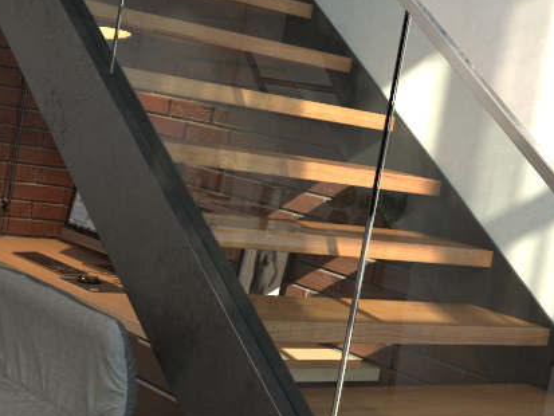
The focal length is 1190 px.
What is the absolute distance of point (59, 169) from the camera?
18.1 ft

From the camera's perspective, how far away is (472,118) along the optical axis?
2.20 metres

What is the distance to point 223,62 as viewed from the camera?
279 centimetres

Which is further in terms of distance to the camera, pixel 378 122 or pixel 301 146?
pixel 301 146

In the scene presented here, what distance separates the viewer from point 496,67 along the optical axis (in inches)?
144

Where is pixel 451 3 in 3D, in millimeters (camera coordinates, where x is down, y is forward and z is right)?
(-649, 3814, 553)

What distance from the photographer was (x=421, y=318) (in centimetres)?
226

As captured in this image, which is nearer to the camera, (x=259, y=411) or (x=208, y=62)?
(x=259, y=411)

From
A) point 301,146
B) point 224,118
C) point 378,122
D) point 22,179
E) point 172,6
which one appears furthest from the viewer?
point 22,179

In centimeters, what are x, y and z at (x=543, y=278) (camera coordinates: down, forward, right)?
(12, 206, 46)

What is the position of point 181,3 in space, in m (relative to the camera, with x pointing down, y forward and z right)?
(-0.50, 2.93, -0.24)

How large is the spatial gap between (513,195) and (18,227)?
3.67m

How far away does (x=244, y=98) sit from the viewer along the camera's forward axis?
2717mm

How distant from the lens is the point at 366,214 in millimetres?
2389

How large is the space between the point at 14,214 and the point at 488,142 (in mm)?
3596

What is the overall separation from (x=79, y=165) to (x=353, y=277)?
104cm

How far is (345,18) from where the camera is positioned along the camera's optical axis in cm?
248

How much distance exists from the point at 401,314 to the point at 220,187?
0.64 metres

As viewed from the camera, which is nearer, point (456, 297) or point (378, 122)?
point (456, 297)

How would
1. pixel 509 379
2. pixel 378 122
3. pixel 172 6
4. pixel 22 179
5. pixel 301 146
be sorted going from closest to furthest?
pixel 509 379 → pixel 378 122 → pixel 301 146 → pixel 172 6 → pixel 22 179

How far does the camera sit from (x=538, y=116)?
3.52 meters

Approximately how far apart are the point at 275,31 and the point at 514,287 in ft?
2.87

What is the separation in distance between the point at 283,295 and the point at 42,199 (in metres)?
3.13
